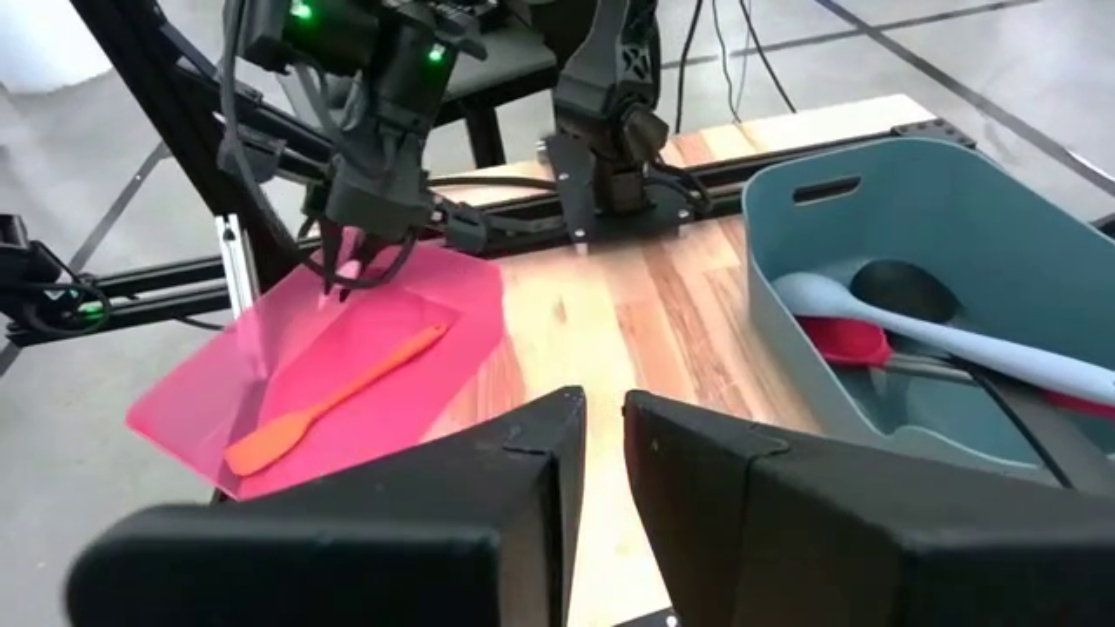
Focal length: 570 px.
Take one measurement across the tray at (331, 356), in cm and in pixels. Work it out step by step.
Real size ≈ 28.1 cm
Opposite edges: (205, 479), (474, 260)
Apparent size = √((474 - 205)² + (479 - 260)²) = 347 px
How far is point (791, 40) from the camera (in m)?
2.92
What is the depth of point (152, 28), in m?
0.41
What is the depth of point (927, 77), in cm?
250.6
